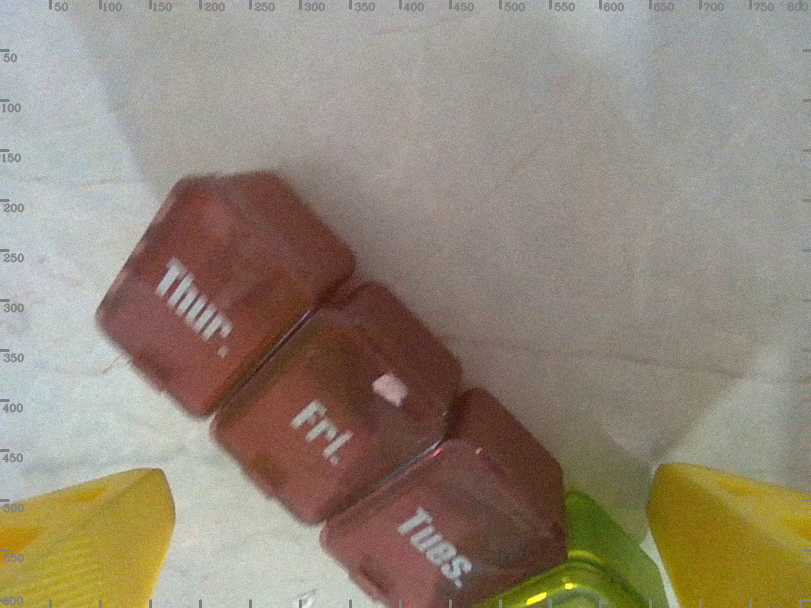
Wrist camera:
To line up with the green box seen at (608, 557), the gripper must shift right.
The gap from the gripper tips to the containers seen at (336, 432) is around 2 centimeters.
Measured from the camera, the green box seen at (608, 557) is 9 centimeters away.
